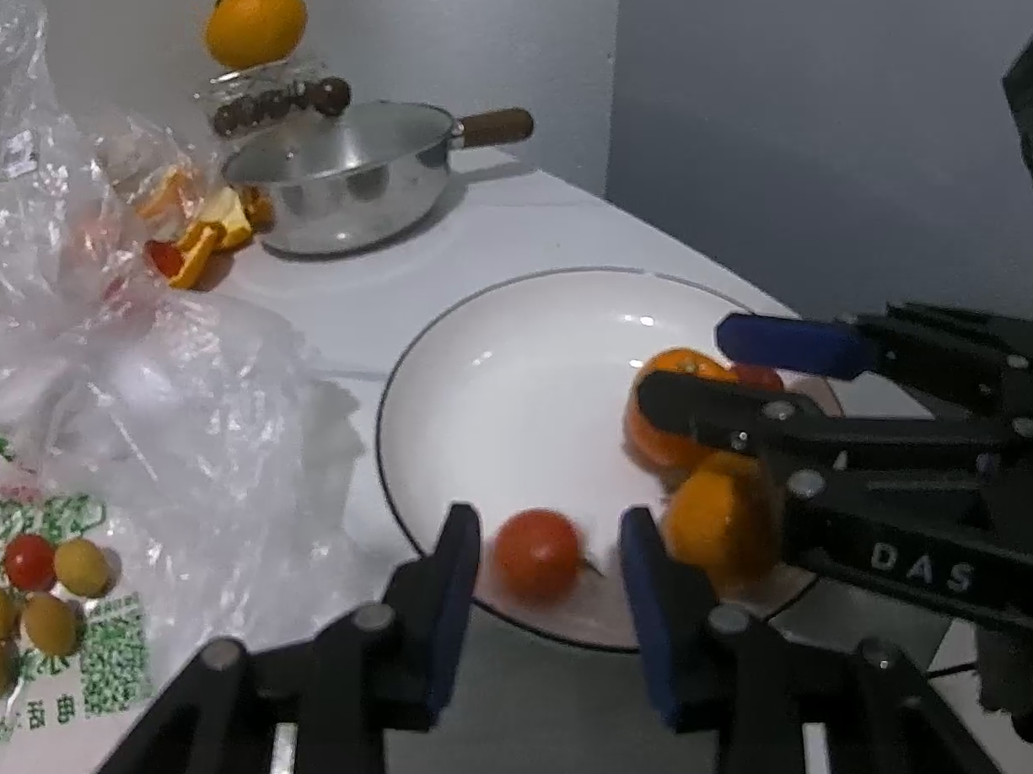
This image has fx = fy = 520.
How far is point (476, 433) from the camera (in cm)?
20.2
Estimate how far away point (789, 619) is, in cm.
15.0
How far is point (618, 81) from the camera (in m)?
0.486
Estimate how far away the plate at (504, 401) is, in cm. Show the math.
Physical size ≈ 10.1 cm
Edge pixels: (387, 382), (639, 466)
Size in pixels = √((639 − 387)² + (466 − 382)²) = 266 px
Depth = focal length × physical size ÷ size in pixels = 520 × 10.1 ÷ 266 = 19.7 cm
